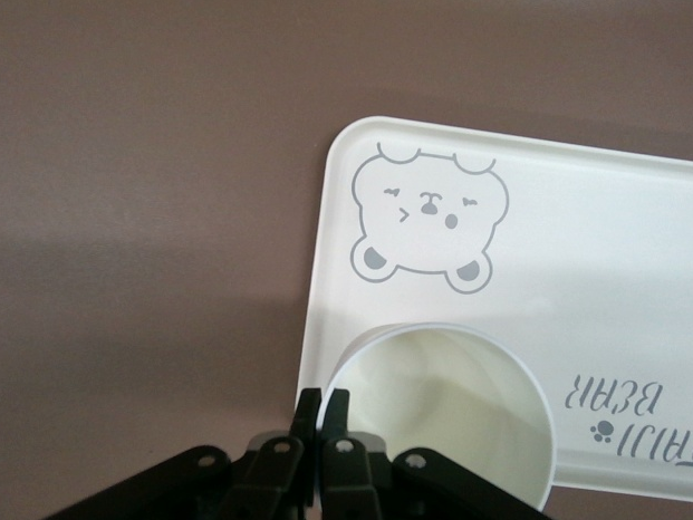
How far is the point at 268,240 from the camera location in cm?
28.4

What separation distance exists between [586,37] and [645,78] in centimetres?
4.9

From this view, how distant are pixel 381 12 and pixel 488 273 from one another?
0.185 m

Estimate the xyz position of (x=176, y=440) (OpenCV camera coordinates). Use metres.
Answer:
(-0.113, 0.120, 0.285)

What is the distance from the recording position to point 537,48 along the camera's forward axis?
0.937 feet

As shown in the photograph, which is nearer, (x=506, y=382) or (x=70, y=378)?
(x=506, y=382)

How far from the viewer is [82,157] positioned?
11.08 inches

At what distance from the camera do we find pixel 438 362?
0.685 ft

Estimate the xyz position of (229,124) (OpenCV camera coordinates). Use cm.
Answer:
(-7.6, -8.8, 28.3)

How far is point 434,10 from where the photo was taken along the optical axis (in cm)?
28.4

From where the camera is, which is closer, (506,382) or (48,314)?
(506,382)

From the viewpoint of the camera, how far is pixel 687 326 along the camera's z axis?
28.9 centimetres

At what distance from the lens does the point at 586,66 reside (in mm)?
286

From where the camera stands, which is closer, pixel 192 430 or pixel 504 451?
pixel 504 451

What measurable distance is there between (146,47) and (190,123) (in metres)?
0.056

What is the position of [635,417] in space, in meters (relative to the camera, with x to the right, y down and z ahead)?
(0.197, 0.108, 0.288)

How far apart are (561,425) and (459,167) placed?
0.187 meters

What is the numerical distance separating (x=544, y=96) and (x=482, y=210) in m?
0.087

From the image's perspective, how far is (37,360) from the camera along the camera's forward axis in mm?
283

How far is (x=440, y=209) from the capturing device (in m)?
0.283

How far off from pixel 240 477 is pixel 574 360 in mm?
253
